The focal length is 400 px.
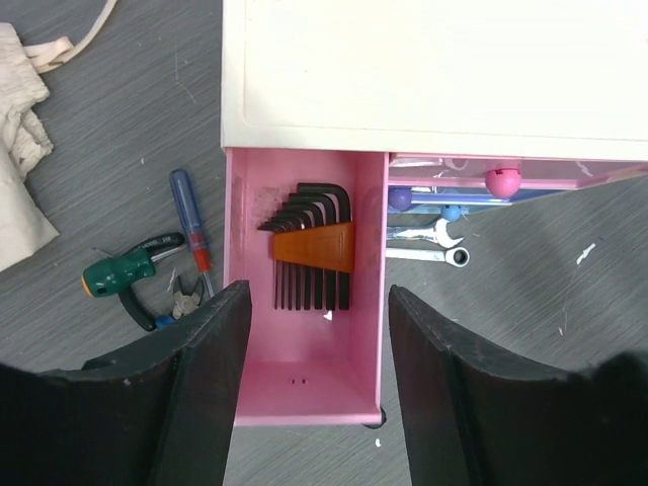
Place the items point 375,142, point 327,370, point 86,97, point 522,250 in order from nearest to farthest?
point 375,142, point 327,370, point 86,97, point 522,250

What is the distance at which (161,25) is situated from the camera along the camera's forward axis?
404mm

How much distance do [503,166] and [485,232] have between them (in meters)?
0.24

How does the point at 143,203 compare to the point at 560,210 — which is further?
the point at 560,210

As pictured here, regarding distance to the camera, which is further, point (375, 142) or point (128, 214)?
point (128, 214)

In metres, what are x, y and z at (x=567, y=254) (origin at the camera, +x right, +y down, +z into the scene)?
(0.272, 0.011, 0.440)

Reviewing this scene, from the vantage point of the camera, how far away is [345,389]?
20.9 cm

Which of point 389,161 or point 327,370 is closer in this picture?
point 389,161

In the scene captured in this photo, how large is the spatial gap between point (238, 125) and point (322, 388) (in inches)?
5.45

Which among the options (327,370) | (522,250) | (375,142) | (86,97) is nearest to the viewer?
(375,142)

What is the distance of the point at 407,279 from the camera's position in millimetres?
421

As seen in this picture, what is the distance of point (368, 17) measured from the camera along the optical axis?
0.18m

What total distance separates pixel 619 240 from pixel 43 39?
2.133ft

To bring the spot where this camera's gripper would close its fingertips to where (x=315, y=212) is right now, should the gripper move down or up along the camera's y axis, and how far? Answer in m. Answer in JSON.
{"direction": "up", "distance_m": 0.037}

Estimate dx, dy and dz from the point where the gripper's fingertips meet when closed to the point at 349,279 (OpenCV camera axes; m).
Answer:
(0.018, 0.005, 0.097)

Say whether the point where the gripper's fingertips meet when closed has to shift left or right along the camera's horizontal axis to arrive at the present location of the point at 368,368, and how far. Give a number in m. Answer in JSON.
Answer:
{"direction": "right", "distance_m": 0.024}

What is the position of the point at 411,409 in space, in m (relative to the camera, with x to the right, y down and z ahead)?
(0.024, 0.046, 0.110)

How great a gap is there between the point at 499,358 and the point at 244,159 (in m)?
0.18

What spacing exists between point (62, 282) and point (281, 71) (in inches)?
13.36

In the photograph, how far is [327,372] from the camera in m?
0.23

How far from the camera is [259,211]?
24.5 centimetres

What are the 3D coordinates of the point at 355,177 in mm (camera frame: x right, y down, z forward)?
(20, -42, 247)

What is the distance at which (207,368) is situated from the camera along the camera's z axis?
0.09 meters

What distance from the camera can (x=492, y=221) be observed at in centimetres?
43.2

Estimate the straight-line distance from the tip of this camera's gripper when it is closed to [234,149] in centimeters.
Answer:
7.7

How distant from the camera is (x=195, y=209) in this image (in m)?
0.39

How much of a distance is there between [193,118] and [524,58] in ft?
1.04
